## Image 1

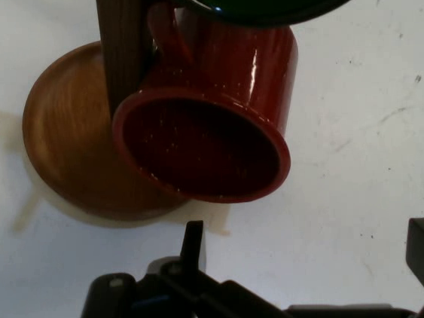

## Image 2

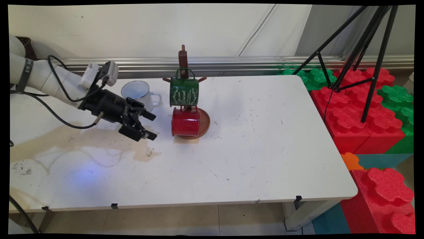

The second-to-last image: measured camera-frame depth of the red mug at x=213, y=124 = 30.7 centimetres
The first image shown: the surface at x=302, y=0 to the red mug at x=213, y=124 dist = 15.2 centimetres
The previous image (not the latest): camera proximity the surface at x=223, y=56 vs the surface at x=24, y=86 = the surface at x=223, y=56
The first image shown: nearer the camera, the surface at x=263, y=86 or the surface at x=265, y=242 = the surface at x=263, y=86
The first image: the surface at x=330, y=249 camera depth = 32.2 centimetres
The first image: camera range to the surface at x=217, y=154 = 29.6 centimetres
